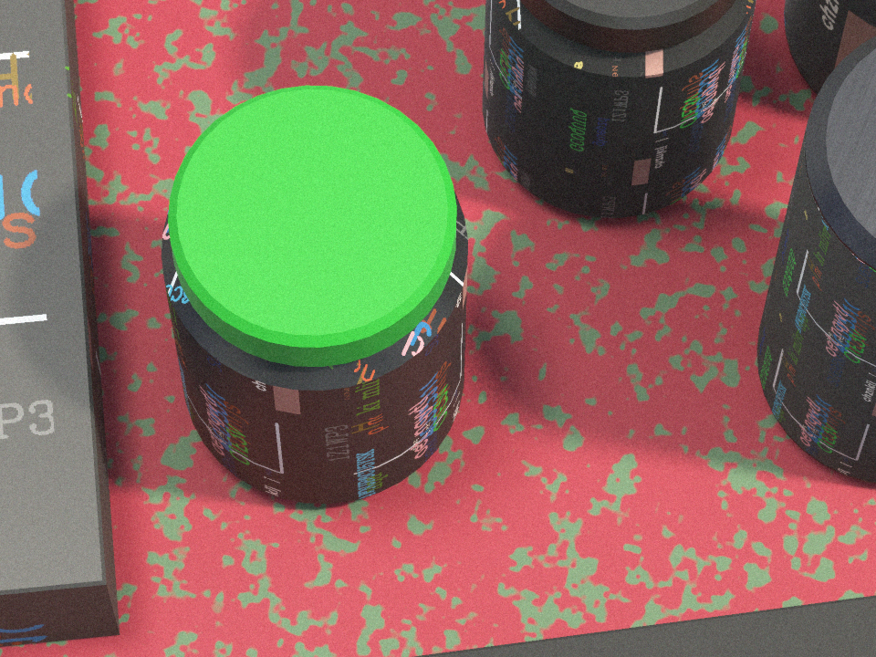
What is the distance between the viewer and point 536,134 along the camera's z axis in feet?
2.673

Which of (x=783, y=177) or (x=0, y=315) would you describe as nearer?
(x=0, y=315)

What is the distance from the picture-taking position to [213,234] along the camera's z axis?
73.9cm

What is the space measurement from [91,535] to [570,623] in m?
0.117

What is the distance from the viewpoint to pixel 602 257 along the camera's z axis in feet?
2.773

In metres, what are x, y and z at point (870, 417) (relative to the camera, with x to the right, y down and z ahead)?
(0.099, 0.020, 0.782)

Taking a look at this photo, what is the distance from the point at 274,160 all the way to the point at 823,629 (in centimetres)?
16.4

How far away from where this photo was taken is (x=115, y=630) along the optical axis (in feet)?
2.633

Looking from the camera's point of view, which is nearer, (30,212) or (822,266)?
(822,266)

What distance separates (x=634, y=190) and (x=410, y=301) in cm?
11.3

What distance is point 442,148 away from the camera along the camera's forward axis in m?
0.857

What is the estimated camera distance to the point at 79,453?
78.3 centimetres

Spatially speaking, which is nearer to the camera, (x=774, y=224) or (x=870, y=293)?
(x=870, y=293)

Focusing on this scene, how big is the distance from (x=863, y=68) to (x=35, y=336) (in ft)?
0.670

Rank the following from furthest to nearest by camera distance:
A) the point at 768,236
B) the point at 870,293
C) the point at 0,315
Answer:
the point at 768,236 → the point at 0,315 → the point at 870,293

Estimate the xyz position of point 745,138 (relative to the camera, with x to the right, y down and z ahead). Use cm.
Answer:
(7.8, -4.8, 85.8)

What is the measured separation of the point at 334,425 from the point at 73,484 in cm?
6.3

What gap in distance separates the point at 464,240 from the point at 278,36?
0.130m

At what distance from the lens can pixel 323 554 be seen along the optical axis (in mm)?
815

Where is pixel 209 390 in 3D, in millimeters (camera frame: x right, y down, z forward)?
(-52, 14, 773)

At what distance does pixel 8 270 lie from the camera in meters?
0.801

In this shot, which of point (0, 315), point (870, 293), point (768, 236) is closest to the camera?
point (870, 293)

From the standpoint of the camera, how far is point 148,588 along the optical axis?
0.811 m
